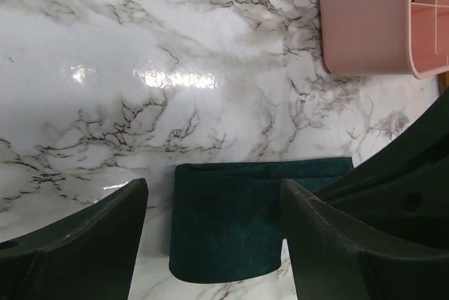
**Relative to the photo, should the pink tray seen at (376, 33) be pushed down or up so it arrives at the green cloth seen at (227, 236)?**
down

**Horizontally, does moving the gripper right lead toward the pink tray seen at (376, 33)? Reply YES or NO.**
YES

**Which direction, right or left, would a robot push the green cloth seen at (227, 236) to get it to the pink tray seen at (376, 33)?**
right

